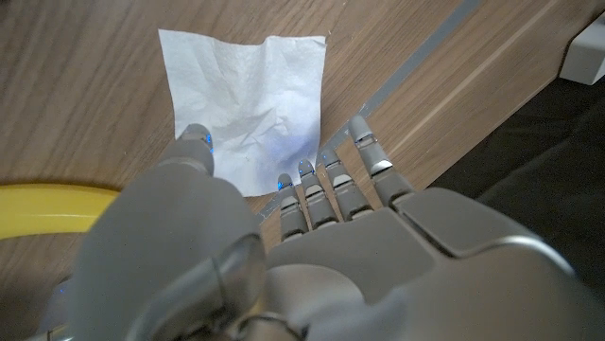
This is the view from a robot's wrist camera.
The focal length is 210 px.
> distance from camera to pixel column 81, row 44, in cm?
13.4 cm
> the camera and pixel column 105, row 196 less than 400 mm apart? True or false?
true
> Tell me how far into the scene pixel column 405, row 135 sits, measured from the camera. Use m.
0.306 m
